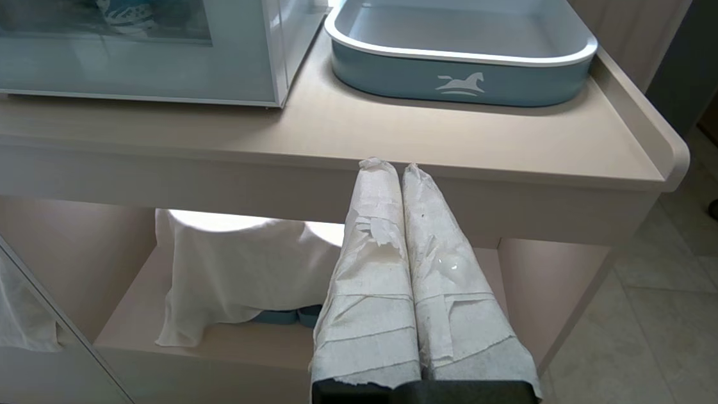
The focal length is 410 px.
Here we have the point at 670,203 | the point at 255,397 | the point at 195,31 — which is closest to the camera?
the point at 195,31

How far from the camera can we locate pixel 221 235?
70.5 centimetres

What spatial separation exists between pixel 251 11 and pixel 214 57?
6.7 cm

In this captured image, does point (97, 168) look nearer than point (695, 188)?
Yes

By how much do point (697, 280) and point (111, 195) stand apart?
1.75 meters

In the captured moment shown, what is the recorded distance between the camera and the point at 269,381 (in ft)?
2.73

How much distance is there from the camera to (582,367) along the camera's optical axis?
3.939 ft

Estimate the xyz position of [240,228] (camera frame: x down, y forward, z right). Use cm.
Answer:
(4.5, 70.3, -20.1)

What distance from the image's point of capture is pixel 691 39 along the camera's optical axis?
5.749ft

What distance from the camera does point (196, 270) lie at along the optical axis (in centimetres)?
75.3

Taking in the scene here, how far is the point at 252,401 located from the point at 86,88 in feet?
2.35

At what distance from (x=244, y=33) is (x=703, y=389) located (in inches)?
59.67

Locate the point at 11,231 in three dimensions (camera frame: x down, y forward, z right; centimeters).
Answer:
(4.4, 62.1, -52.1)

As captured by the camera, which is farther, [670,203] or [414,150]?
[670,203]

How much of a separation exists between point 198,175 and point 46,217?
0.40 m

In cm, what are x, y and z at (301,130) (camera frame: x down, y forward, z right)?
(-7.9, 46.3, -6.4)

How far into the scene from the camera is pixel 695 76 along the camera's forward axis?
185.6 cm

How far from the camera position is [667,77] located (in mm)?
1868

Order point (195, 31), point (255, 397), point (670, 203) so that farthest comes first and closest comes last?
point (670, 203) → point (255, 397) → point (195, 31)

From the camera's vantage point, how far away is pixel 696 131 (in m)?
1.99

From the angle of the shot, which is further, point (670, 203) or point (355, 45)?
point (670, 203)

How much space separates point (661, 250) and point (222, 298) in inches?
60.21

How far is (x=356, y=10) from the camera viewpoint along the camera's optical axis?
2.321 ft
